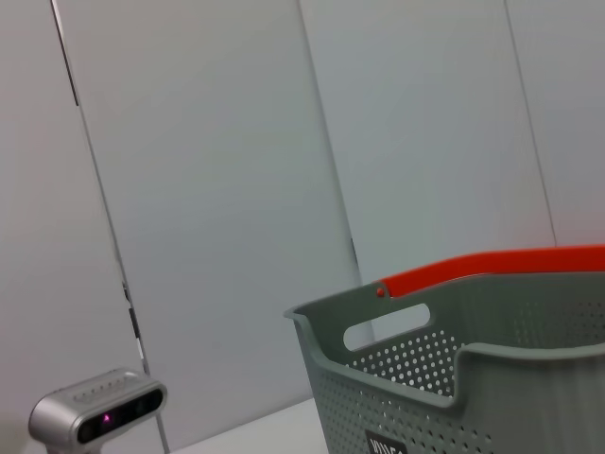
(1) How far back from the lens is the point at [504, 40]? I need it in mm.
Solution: About 625 millimeters
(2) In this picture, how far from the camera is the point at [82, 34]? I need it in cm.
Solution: About 82.4 centimeters
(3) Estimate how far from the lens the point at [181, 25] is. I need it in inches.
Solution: About 34.5 inches
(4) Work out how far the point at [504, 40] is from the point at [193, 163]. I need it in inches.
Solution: About 18.5 inches
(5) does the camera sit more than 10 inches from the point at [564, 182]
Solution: Yes
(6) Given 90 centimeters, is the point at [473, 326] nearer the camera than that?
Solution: Yes
